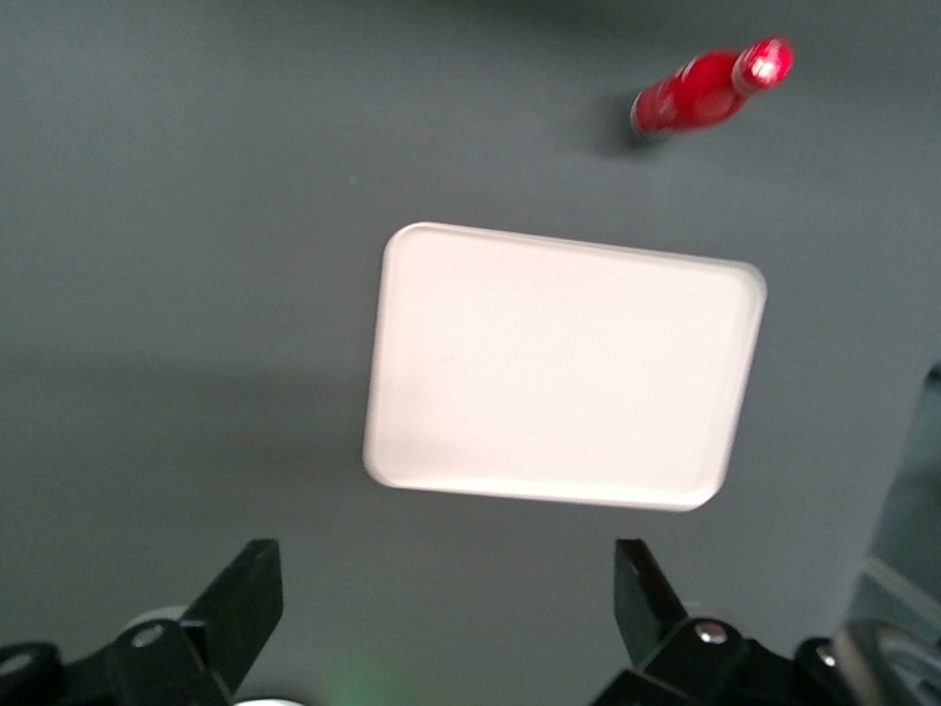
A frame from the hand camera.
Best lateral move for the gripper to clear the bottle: left.
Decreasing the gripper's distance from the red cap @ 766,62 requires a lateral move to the right.
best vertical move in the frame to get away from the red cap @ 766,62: down
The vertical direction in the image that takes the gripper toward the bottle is up.
